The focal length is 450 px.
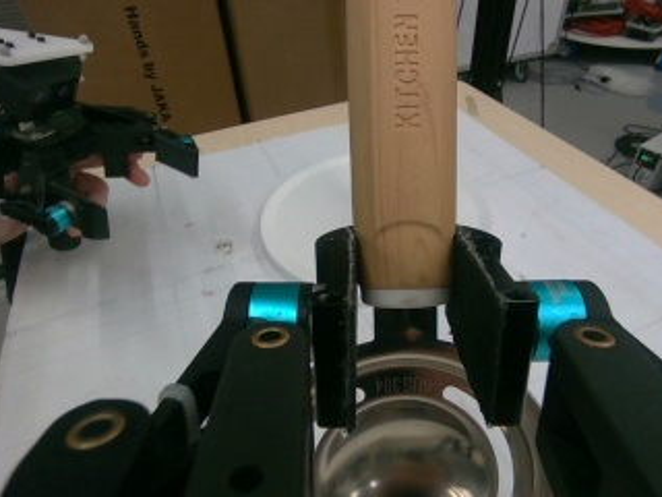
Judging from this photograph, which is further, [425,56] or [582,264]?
[582,264]

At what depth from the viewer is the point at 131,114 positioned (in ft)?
1.175

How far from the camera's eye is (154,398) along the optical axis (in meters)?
0.293

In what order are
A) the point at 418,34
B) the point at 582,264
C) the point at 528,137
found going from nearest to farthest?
the point at 418,34
the point at 582,264
the point at 528,137

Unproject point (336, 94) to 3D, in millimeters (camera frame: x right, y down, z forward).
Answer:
(26, -668, 1949)

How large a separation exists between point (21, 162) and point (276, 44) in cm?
161.7

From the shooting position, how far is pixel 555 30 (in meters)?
2.198

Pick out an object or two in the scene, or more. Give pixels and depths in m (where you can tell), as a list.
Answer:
- steel bowl [416, 444]
- wooden handle [400, 135]: 0.092 m

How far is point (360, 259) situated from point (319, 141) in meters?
0.460

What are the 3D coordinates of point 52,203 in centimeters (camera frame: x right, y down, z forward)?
(-16.6, -2.7, 27.8)

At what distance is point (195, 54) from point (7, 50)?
1629 mm

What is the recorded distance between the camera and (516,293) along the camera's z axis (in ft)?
0.234

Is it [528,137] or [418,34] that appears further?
[528,137]

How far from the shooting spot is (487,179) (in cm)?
45.4

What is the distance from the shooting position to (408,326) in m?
0.100

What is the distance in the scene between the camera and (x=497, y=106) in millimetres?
616

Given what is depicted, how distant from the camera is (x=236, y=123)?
1972mm

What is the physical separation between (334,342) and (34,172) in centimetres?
28.3
